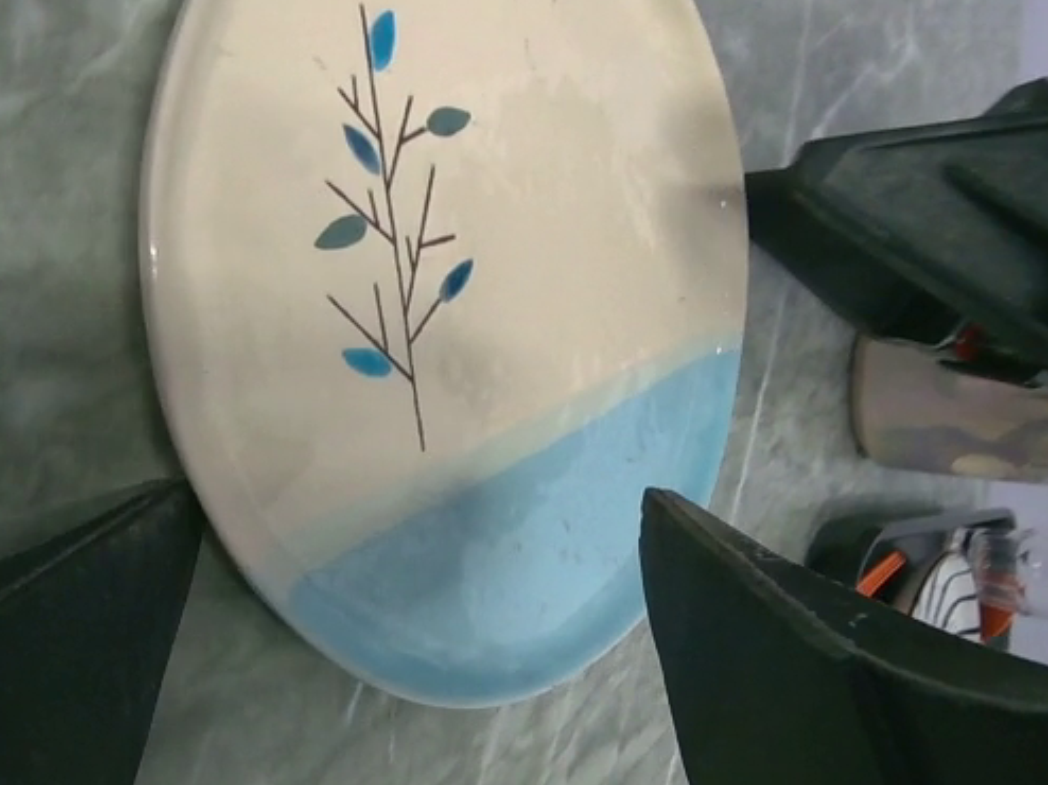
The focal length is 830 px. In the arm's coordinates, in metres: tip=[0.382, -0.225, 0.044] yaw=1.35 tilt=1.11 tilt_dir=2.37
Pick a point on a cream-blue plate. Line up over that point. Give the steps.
Cream-blue plate: at (472, 166)
Going straight down, the gripper lands at: (325, 490)
Error right in the picture ≈ 0.037 m
Error up in the picture ≈ 0.071 m
Picture right, in the arm's axes = (cos(yaw), sin(yaw)) = (cos(1.35), sin(1.35)) = (0.219, 0.976)
Picture up, in the arm's axes = (-sin(yaw), cos(yaw)) = (-0.976, 0.219)
Move = error right * picture right + error up * picture up = 0.037 * (0.219, 0.976) + 0.071 * (-0.976, 0.219) = (-0.061, 0.052) m
New position = tip + move = (0.382, -0.225) + (-0.061, 0.052) = (0.321, -0.173) m
Distance to move = sqrt((-0.061)^2 + 0.052^2) = 0.080 m
Lined up before moving (within 0.02 m)? 0.080 >= 0.02, so no
